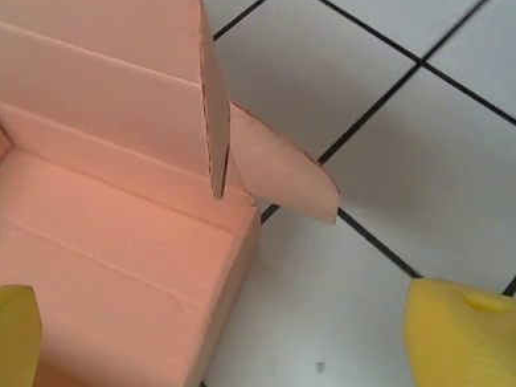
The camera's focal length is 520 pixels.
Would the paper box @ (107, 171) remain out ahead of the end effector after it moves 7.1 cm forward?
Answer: yes
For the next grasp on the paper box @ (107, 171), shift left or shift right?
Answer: left
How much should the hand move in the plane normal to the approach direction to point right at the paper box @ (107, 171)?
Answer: left: 5.3 cm, down: 6.8 cm
